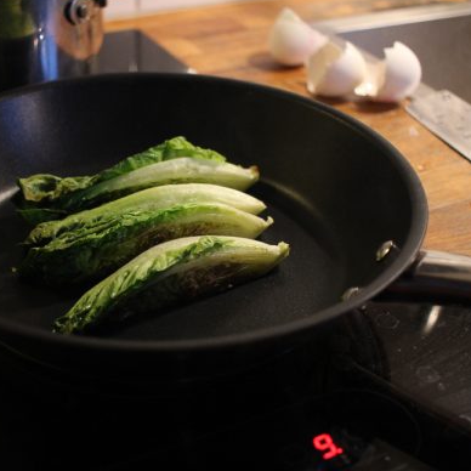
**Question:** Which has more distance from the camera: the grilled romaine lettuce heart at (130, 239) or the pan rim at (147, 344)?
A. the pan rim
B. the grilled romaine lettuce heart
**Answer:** B

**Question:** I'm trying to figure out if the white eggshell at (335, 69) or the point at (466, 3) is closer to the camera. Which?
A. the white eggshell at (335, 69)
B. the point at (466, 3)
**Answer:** A

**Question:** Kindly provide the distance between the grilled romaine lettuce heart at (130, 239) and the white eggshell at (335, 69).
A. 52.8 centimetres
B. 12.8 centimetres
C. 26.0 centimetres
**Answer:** C

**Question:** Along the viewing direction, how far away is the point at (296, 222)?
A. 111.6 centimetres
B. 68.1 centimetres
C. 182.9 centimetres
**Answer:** B

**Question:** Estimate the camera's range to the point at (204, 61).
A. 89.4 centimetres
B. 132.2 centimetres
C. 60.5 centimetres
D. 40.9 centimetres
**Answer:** A

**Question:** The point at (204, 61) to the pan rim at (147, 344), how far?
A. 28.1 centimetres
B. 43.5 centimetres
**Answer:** B

